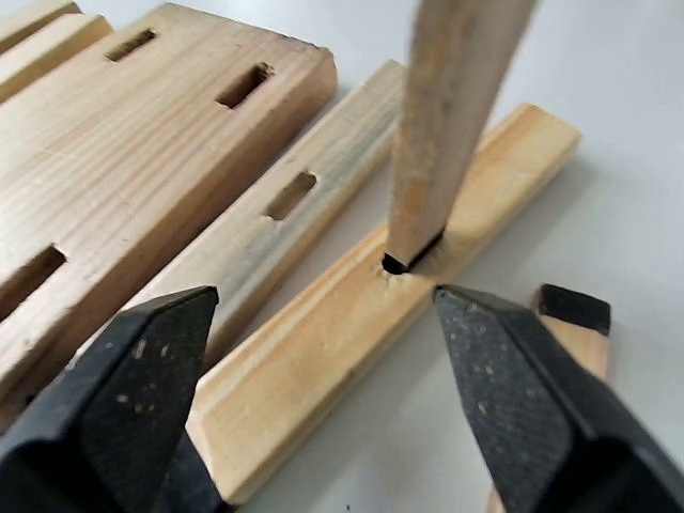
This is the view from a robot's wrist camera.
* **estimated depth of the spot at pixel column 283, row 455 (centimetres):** 10.5
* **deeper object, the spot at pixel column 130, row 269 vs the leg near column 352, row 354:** spot at pixel column 130, row 269
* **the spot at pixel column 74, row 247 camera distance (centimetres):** 13.5
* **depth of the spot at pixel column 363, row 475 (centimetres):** 10.8
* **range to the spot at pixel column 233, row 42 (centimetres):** 19.8
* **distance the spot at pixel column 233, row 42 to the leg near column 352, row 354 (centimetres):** 20.1
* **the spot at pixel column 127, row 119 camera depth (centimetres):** 17.2
